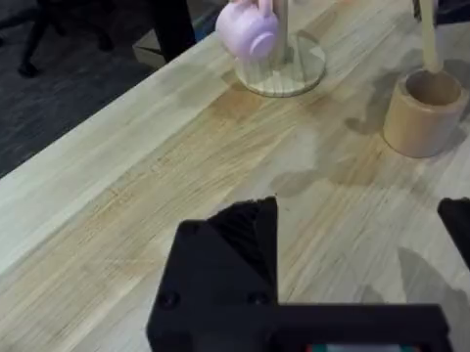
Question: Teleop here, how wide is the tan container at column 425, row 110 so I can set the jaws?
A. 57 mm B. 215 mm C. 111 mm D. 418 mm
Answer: A

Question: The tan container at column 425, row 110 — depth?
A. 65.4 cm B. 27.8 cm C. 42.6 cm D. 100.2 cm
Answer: B

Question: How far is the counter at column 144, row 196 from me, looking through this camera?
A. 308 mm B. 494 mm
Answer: A

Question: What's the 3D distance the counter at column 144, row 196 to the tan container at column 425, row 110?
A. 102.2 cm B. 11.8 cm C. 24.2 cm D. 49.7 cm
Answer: C

